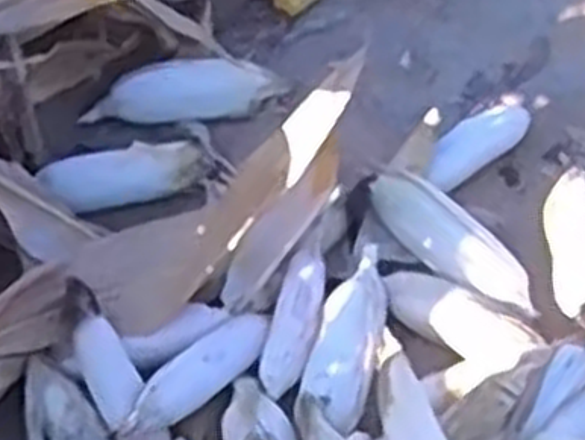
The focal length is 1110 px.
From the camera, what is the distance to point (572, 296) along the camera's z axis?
1110 millimetres

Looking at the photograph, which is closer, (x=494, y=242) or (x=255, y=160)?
(x=255, y=160)

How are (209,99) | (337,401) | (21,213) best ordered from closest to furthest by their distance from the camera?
(337,401) → (21,213) → (209,99)

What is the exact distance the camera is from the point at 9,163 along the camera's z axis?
113.9 centimetres

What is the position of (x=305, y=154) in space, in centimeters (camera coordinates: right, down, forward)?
(1.2, -5.9, 100.3)

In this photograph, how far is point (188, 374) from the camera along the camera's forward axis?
40.85 inches

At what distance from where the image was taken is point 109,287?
110.7 centimetres

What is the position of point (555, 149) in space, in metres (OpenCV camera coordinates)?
(0.304, -0.081, 1.293)

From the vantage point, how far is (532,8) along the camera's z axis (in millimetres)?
1432

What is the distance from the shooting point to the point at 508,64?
1379mm

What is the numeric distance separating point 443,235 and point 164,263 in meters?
0.291

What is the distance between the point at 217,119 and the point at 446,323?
0.399 metres

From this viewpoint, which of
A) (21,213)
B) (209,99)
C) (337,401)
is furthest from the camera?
(209,99)

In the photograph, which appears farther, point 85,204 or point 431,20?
point 431,20

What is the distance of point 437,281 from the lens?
1.141 metres

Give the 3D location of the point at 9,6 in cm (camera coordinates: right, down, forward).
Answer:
(-26.6, -20.0, 105.7)

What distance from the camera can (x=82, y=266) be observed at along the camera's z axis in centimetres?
110.9

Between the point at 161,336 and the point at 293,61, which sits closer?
the point at 161,336

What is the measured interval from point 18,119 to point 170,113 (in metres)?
0.201

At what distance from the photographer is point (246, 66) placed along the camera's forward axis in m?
1.337

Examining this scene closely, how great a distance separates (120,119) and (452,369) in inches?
19.82

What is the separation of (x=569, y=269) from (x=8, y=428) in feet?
1.880

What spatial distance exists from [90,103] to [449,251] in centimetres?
46.2
